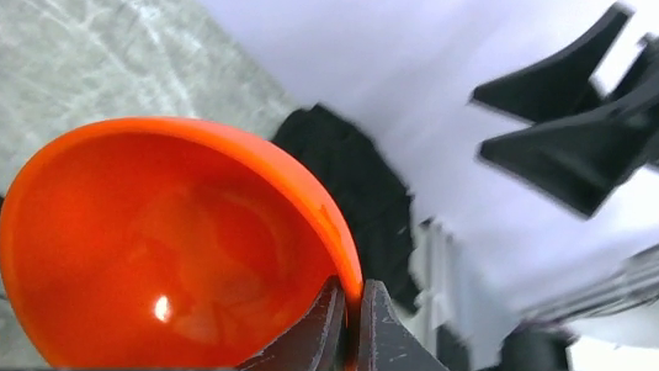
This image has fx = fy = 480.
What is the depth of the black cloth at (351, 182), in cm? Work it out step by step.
Real span ~ 22.9 cm
Opposite edges: (303, 110), (408, 266)
Apparent span = sqrt((408 - 303)**2 + (266 - 110)**2) = 188 px
Distance from the camera = focal length * real span / apparent span = 480 * 22.9 / 188 = 58.5 cm
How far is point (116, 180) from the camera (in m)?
0.156
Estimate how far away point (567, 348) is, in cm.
50.3
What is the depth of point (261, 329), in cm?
18.4
